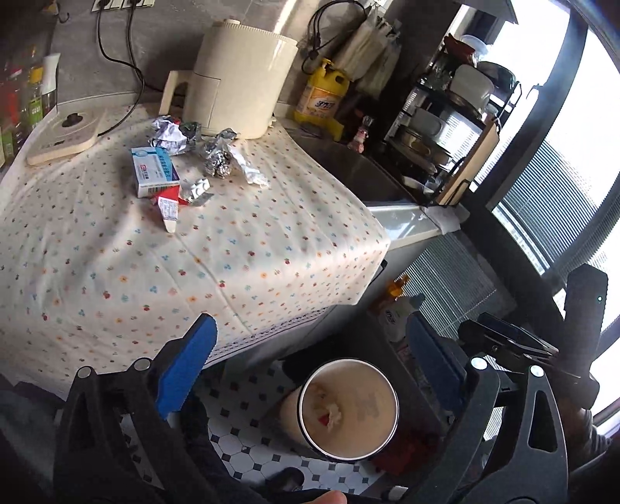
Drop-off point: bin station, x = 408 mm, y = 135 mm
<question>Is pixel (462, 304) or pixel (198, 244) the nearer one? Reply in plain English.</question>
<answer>The closer one is pixel (198, 244).</answer>
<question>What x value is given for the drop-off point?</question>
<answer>408 mm</answer>
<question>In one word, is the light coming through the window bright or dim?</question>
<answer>Bright</answer>
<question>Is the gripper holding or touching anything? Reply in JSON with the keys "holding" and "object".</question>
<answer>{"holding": false, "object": null}</answer>
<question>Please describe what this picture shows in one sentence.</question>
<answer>A gripper reaches into a kitchen where crumpled foil and small boxes lie on a counter with a patterned cloth, next to a cream appliance, with a bin on the tiled floor below and a sink and dish rack by the window.</answer>
